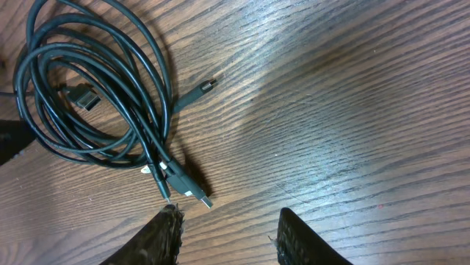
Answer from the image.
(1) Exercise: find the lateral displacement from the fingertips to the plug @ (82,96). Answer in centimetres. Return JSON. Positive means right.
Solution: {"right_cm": -10.9}
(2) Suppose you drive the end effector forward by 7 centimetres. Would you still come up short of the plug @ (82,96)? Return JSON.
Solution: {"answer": true}
